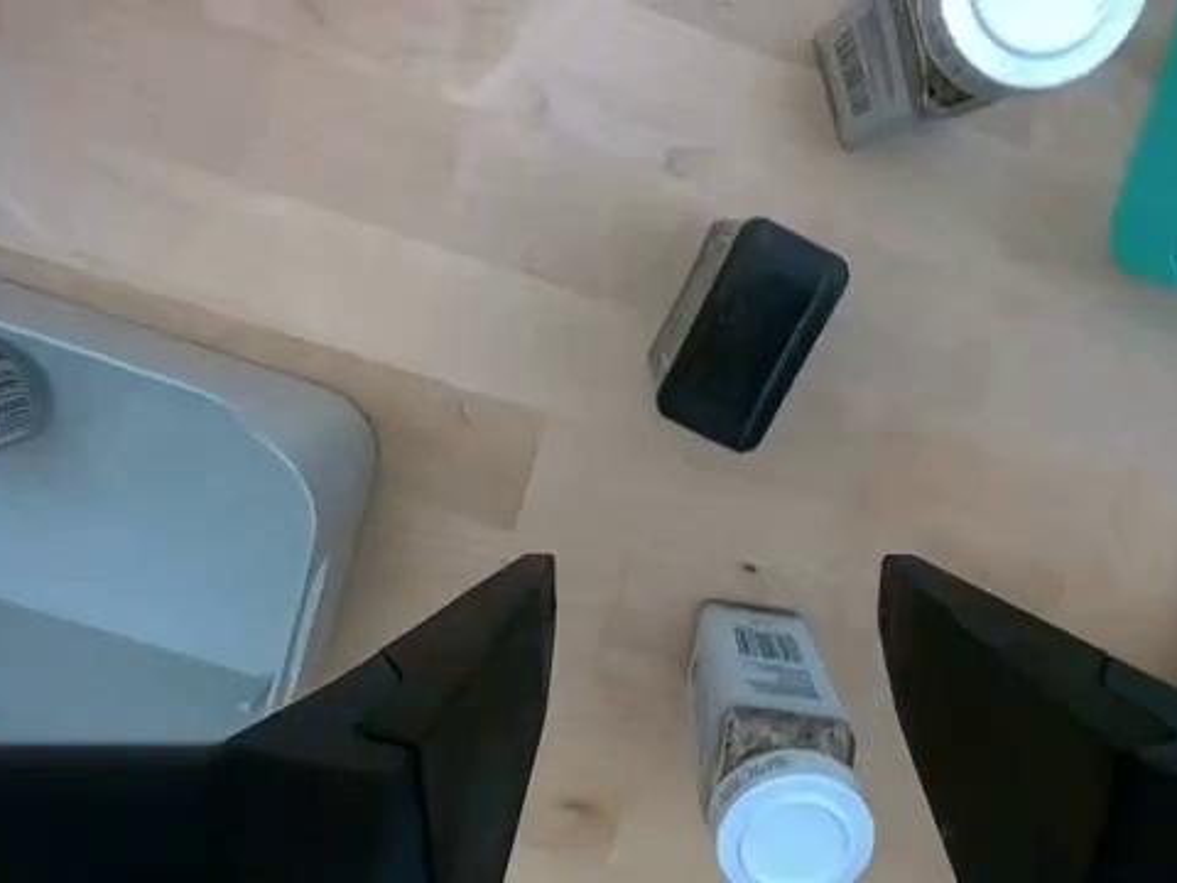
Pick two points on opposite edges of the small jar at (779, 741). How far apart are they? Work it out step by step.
Actual size ≈ 4.7 cm
Edges: (699, 760), (847, 726)
Apparent size = sqrt((847 - 699)^2 + (760 - 726)^2) = 152 px
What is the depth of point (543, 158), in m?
0.27
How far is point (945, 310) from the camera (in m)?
0.29
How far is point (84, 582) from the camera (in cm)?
30.7
